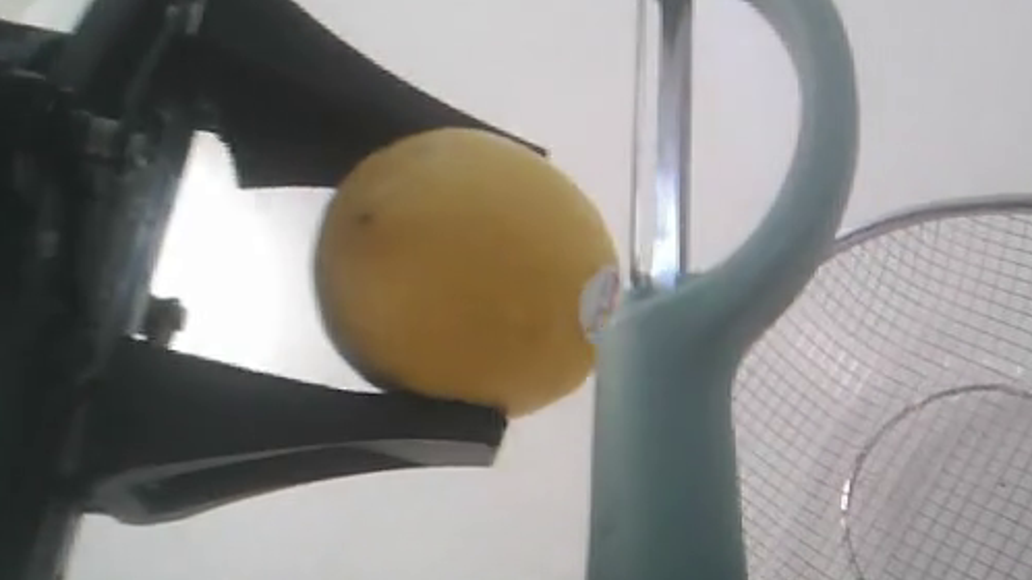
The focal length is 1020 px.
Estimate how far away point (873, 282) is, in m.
0.39
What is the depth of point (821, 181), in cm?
14.0
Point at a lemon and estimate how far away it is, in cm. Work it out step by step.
Pixel: (461, 247)
Edge pixels: (433, 397), (494, 134)
Size in the image = sqrt((494 - 433)**2 + (397 - 134)**2) = 270 px
Physical size ~ 5.2 cm
Distance = focal length * physical size / size in the image = 1020 * 5.2 / 270 = 19.6 cm
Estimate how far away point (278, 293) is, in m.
0.59
